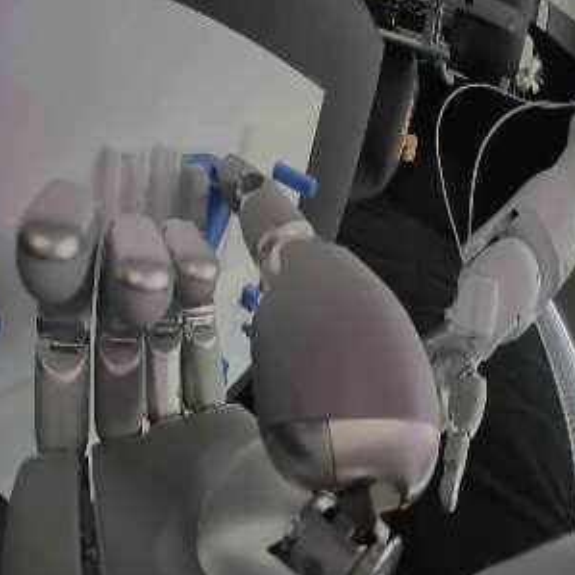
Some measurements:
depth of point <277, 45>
Maybe 0.183 meters.
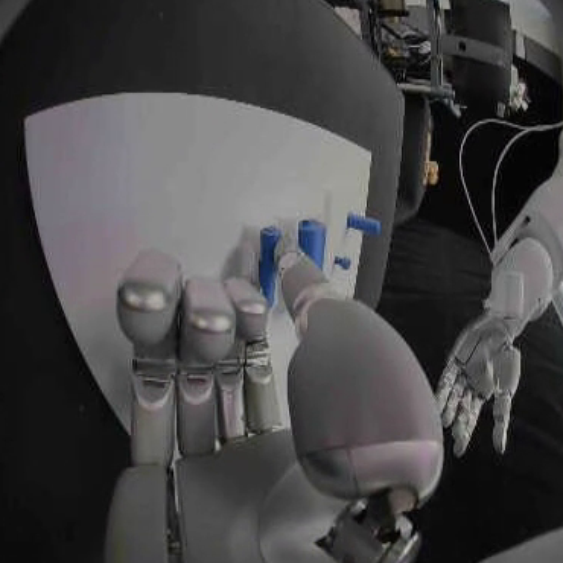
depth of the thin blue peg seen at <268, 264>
Maybe 0.137 meters.
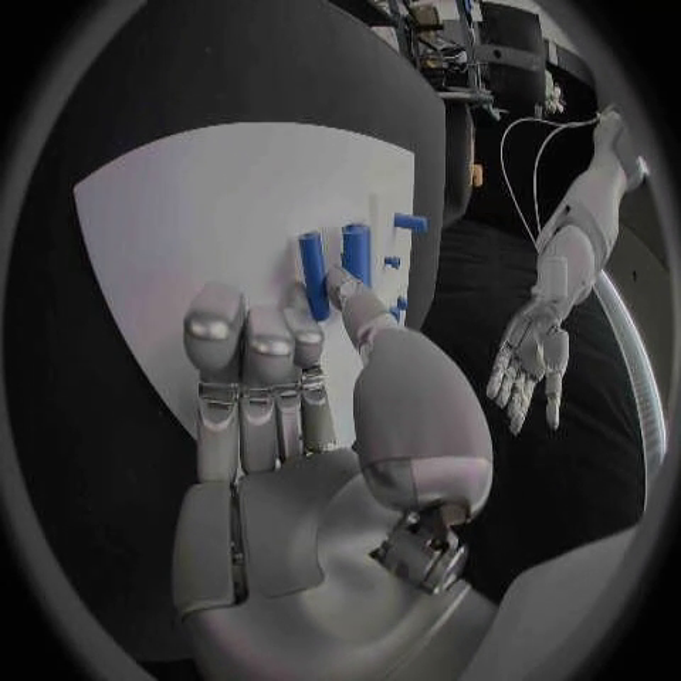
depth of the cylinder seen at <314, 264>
Maybe 0.122 meters.
